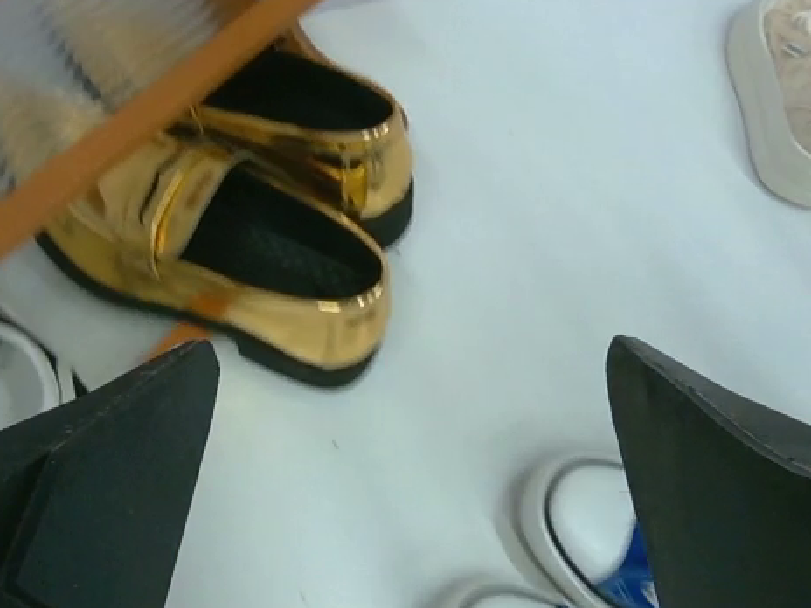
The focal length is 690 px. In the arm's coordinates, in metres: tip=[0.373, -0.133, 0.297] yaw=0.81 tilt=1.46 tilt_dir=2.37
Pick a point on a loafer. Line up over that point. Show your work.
Loafer: at (191, 233)
Spot straight below the gripper: (345, 575)
Gap right in the picture ≈ -0.101 m
Gap up in the picture ≈ 0.162 m
Picture right, in the arm's axes = (cos(yaw), sin(yaw)) = (cos(0.81), sin(0.81)) = (0.689, 0.724)
Picture up, in the arm's axes = (-sin(yaw), cos(yaw)) = (-0.724, 0.689)
Move = gap right * picture right + gap up * picture up = -0.101 * (0.689, 0.724) + 0.162 * (-0.724, 0.689) = (-0.187, 0.038) m
Goal = tip + move = (0.373, -0.133) + (-0.187, 0.038) = (0.186, -0.095) m
Distance to move = sqrt((-0.187)^2 + 0.038^2) = 0.191 m
Lined up before moving (within 0.02 m)? 0.191 >= 0.02, so no
